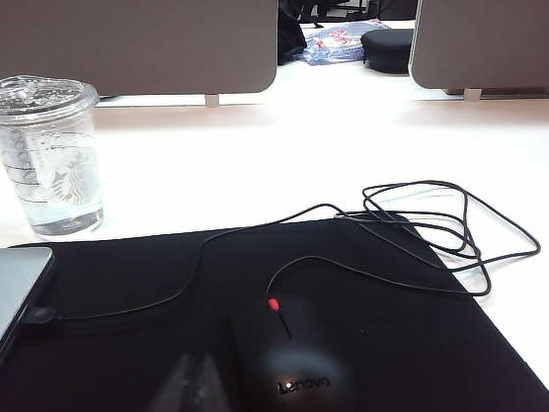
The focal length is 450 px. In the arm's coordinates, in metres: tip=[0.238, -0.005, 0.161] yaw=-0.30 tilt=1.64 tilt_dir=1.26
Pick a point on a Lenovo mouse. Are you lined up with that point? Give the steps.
Lenovo mouse: pixel (296, 373)
Where the gripper would land if lowered straight down: below the image
Error right in the image ~ 0.033 m
Error up in the image ~ 0.099 m
Image right, in the arm's axes = (cos(yaw), sin(yaw)) = (cos(-0.30), sin(-0.30)) = (0.955, -0.296)
Image up, in the arm's axes = (-sin(yaw), cos(yaw)) = (0.296, 0.955)
Move = error right * image right + error up * image up = 0.033 * (0.955, -0.296) + 0.099 * (0.296, 0.955) = (0.061, 0.085) m
Goal = tip + move = (0.238, -0.005) + (0.061, 0.085) = (0.299, 0.080) m
Distance to move = sqrt(0.061**2 + 0.085**2) = 0.105 m
Lined up (within 0.02 m)? 0.105 >= 0.02, so no
